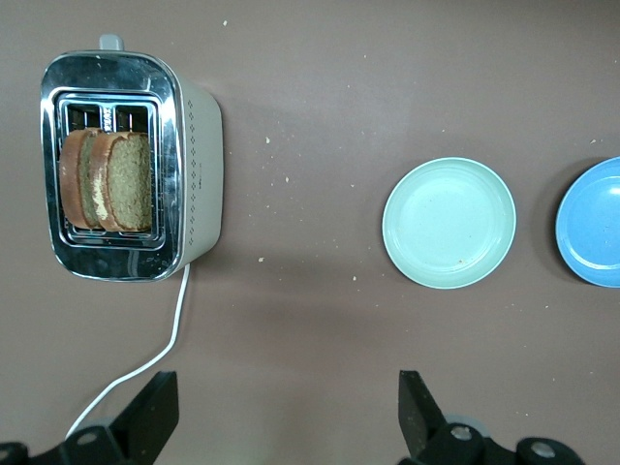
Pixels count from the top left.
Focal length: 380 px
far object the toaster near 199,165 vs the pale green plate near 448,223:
pale green plate
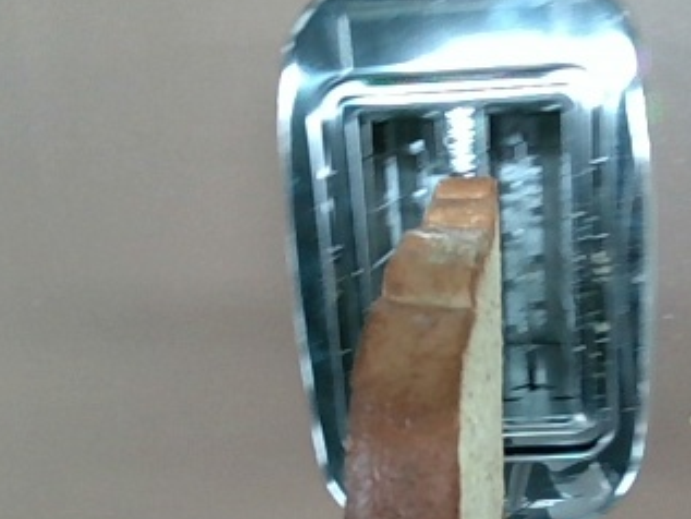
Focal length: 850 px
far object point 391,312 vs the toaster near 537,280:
toaster near 537,280
